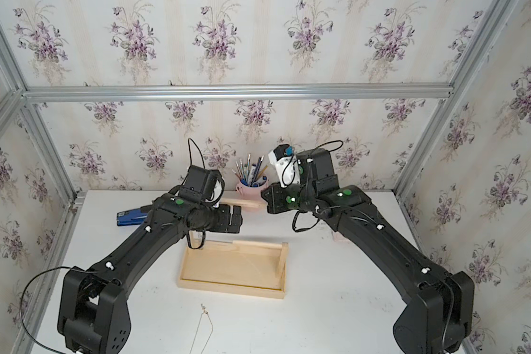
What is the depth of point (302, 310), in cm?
95.3
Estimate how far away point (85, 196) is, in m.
1.222
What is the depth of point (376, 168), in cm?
121.5
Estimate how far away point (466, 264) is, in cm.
96.2
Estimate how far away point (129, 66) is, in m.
0.930
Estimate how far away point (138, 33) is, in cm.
86.9
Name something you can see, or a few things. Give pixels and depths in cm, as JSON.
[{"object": "pens in pink cup", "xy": [249, 173], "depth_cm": 113.8}]
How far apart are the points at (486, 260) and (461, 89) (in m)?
0.467
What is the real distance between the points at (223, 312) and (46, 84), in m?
0.789
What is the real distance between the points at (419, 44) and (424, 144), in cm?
31.8
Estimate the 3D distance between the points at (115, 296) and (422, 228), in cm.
107.6
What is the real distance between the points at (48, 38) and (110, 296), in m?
0.745
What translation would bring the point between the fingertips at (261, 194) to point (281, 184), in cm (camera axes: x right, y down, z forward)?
3.3, -1.2, -10.9
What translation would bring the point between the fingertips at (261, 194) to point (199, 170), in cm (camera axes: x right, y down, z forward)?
-14.0, -3.2, -16.6
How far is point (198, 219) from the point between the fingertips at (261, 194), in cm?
25.0
